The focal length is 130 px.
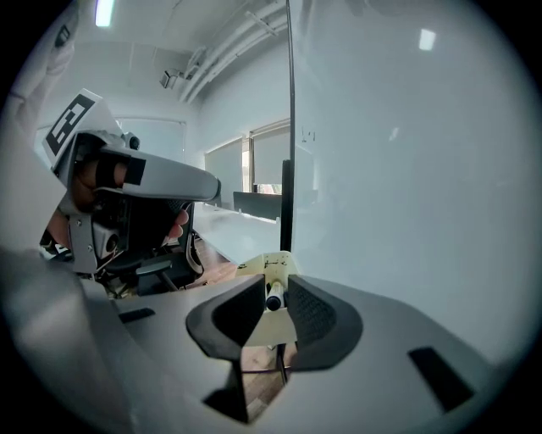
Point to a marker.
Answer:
(275,301)

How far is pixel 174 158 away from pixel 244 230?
2.131 metres

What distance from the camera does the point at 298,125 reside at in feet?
0.567

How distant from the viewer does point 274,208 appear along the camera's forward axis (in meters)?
1.153

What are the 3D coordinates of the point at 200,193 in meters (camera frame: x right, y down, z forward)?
(-0.064, -0.017, 0.101)

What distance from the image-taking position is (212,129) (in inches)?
69.65

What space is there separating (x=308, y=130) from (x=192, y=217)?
0.896 meters

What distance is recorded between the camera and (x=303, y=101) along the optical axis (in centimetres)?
14.7

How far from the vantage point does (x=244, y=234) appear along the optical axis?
87.9 centimetres

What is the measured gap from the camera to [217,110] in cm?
162.1

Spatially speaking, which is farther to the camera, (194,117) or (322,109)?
(194,117)

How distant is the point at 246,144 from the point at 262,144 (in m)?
0.240

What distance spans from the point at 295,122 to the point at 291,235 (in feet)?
0.652

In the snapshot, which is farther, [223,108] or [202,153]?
[202,153]

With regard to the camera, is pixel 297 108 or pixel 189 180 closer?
pixel 189 180

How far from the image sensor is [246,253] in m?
0.631

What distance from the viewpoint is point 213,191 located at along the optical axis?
11.1cm

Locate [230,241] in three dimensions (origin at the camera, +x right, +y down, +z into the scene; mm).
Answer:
(-267, 168, 758)
